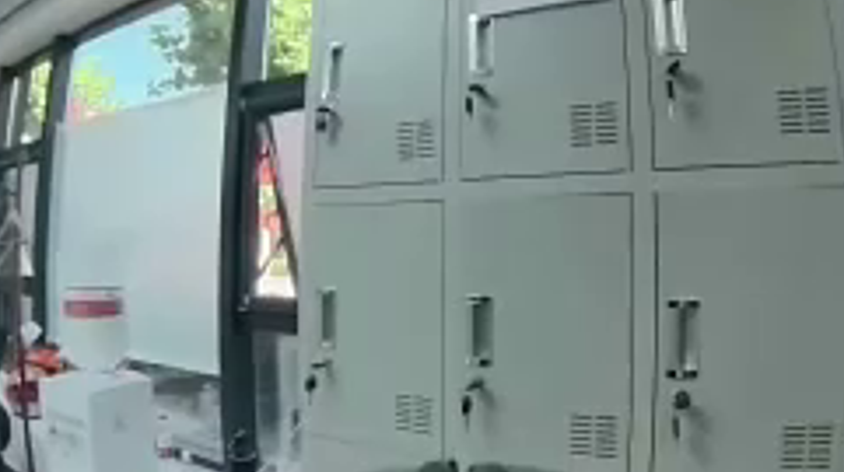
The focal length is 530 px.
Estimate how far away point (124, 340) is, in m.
1.692
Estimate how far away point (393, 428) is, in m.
0.859
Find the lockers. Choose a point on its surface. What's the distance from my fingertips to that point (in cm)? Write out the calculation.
Where the fingertips would meet: at (427, 441), depth ≈ 10.7 cm
Lockers: at (579, 225), depth ≈ 77.3 cm
Forward = object depth − fingertip depth = 77.3 − 10.7 = 66.6 cm
Right of the fingertips ≈ 18.5 cm
Down from the fingertips ≈ -0.5 cm
Distance = √(forward² + right² + down²) = √(66.6² + 18.5² + (-0.5)²) = 69.1 cm
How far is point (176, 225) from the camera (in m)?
2.191
